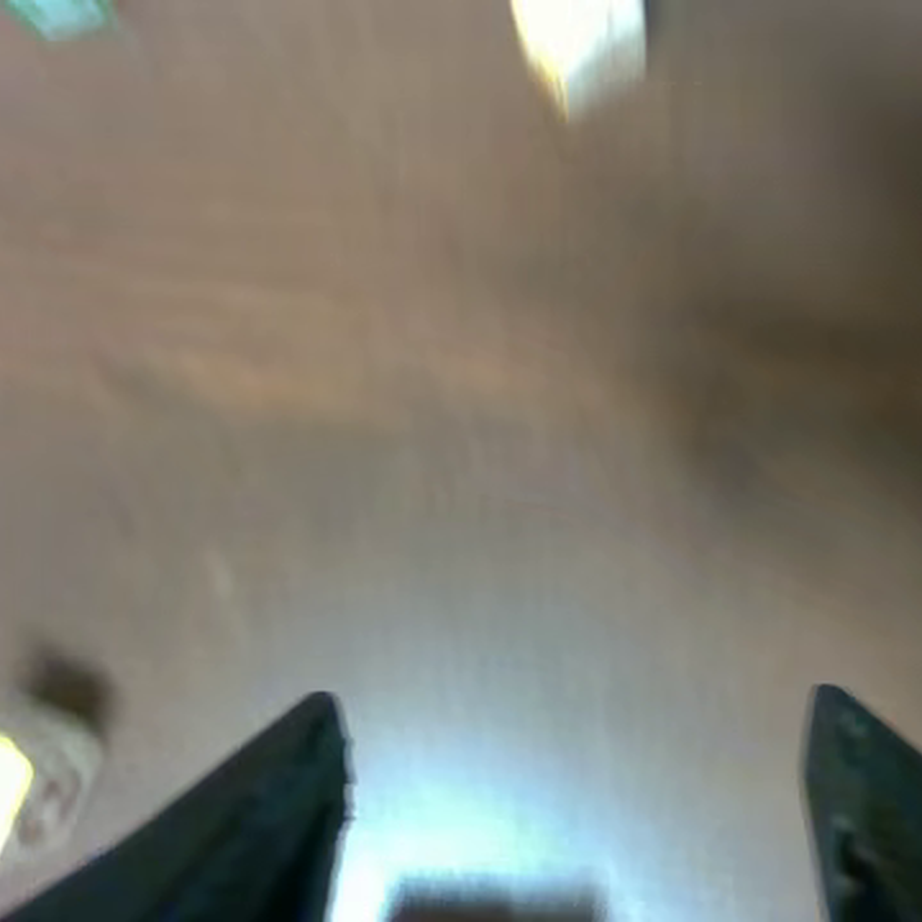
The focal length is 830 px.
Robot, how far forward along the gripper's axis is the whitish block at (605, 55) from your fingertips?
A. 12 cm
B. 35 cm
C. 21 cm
C. 21 cm
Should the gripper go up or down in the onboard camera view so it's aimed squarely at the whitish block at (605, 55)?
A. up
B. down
A. up
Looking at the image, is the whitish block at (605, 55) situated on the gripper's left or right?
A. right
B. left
A. right
